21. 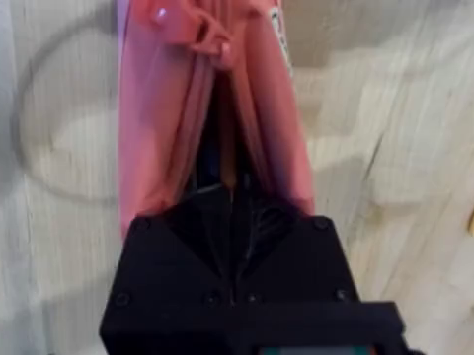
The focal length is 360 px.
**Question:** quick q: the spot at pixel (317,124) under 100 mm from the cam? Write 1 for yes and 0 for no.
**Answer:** 0

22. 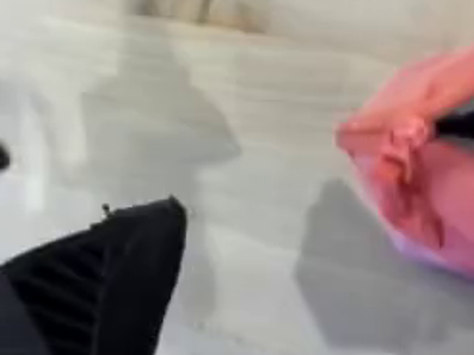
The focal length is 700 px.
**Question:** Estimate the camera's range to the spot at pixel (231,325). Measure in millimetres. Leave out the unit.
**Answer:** 334

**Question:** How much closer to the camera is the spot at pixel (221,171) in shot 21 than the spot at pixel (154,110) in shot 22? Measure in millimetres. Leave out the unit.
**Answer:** 180

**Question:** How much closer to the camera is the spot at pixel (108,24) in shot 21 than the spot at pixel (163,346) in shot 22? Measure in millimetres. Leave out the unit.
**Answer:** 153

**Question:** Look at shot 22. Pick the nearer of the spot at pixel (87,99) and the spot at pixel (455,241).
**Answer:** spot at pixel (455,241)

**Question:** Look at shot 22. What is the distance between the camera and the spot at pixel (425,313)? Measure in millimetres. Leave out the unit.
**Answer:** 289

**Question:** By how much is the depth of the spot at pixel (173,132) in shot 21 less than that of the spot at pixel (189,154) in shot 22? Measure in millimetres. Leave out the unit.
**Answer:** 185

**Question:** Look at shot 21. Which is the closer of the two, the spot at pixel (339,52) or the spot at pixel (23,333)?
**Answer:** spot at pixel (339,52)

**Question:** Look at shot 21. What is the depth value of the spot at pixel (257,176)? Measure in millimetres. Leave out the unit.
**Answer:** 170

